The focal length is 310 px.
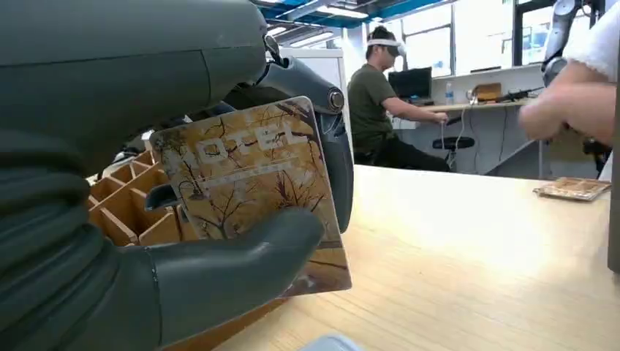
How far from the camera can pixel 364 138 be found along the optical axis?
182.4 centimetres

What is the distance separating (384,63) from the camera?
185.4 cm

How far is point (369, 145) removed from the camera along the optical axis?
183.0cm

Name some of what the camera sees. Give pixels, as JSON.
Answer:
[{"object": "card", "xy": [256, 186]}]

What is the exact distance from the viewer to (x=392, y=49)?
5.944 ft

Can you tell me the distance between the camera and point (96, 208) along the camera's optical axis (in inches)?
9.48

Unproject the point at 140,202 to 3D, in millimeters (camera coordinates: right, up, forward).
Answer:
(-134, -19, 239)

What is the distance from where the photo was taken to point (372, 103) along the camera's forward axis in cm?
178.4

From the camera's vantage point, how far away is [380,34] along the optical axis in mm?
1816

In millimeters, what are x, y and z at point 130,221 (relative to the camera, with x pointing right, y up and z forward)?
(-153, -37, 258)

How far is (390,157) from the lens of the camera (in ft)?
6.012

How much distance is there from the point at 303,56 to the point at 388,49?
1.401m
